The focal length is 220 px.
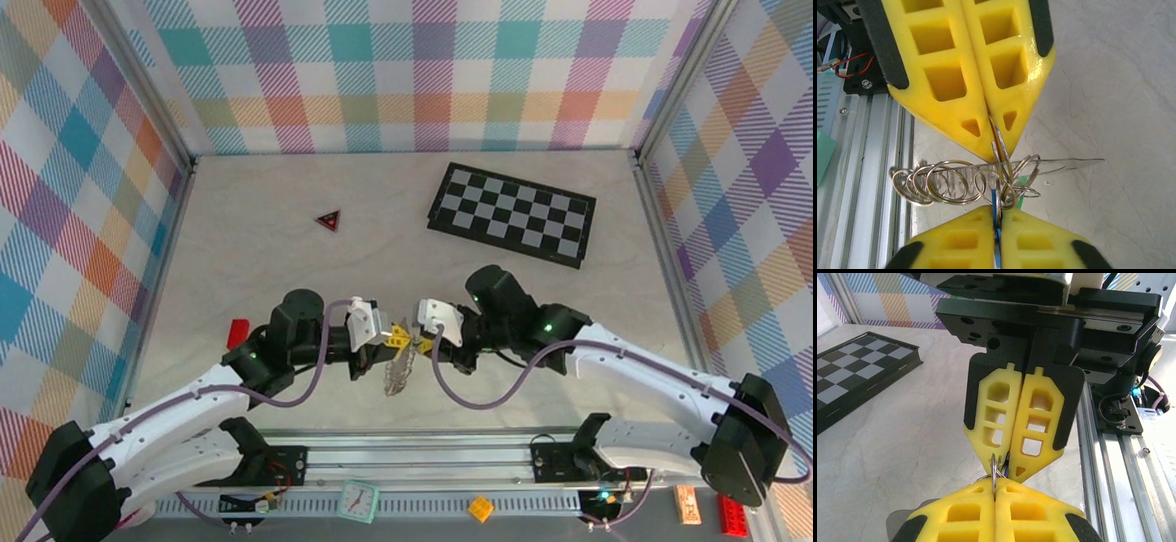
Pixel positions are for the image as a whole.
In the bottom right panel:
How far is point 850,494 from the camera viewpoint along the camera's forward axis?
291mm

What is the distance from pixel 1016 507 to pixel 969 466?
10.10 inches

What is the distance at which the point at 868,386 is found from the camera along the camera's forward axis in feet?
1.367

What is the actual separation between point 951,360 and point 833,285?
0.497 m

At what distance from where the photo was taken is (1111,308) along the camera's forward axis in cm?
9.6

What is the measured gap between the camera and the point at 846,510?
27.7 cm

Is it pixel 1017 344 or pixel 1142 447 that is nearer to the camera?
pixel 1017 344

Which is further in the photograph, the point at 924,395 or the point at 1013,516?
the point at 924,395

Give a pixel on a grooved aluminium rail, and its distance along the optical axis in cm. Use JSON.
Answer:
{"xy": [1115, 463], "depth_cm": 31.6}

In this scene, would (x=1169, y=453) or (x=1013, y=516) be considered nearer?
(x=1013, y=516)

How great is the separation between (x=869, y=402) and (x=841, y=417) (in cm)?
5.3

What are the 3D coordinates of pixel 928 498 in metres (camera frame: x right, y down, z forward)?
(-0.085, 0.117, 0.286)

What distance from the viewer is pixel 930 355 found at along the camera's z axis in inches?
21.56

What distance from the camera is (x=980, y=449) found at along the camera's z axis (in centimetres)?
11.5

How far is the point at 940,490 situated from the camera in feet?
0.962

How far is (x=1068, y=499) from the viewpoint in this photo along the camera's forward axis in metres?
0.281

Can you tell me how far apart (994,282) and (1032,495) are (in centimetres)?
7.4

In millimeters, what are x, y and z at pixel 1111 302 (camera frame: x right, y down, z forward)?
(51, -45, 94)
